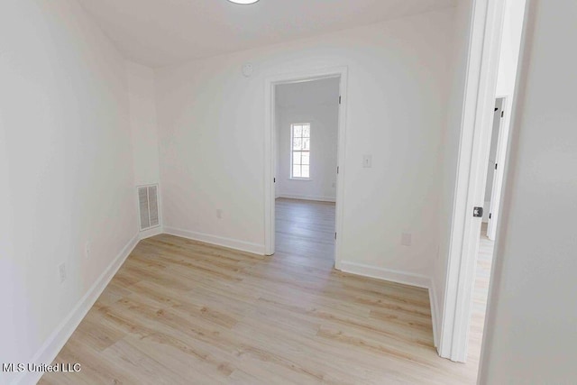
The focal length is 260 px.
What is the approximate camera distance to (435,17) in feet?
7.30

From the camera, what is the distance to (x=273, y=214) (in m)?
3.28

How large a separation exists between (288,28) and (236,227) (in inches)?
91.7

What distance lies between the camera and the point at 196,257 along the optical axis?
3.19 meters

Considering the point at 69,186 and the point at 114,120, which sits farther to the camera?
the point at 114,120

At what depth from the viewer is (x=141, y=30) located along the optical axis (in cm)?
259

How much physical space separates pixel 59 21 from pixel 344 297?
3.10m

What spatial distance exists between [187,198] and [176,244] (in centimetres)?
66

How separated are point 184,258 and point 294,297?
153 centimetres

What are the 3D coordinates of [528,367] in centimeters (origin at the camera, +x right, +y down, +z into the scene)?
(51, 37, 56)

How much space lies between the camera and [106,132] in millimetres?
2793

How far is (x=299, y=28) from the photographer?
8.30 ft

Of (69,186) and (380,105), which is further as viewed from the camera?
(380,105)

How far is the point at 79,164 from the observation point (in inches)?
85.4

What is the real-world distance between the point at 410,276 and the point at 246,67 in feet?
9.42

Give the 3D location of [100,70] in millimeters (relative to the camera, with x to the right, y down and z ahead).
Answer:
(-1885, -1220, 2646)

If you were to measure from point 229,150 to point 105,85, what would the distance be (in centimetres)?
143

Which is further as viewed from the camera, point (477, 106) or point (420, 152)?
point (420, 152)

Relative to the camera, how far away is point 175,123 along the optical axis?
12.2 ft

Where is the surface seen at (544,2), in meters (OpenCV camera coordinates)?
(0.56, -0.42, 0.58)

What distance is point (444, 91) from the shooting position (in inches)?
89.0

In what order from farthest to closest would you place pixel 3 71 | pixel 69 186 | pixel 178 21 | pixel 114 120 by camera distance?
pixel 114 120 → pixel 178 21 → pixel 69 186 → pixel 3 71

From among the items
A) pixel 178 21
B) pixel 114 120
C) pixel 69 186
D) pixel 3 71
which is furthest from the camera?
pixel 114 120
